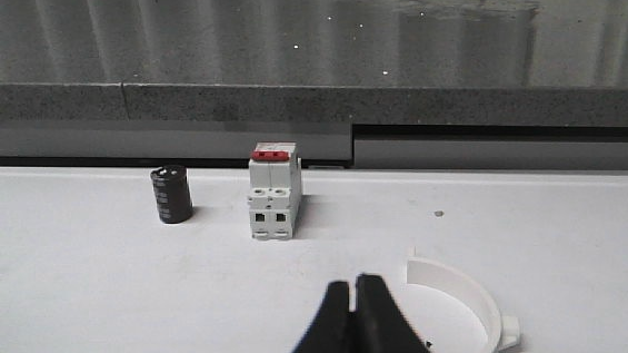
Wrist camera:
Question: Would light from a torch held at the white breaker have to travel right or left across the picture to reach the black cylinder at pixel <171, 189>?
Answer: Left

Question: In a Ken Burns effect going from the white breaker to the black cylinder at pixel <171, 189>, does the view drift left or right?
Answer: Left

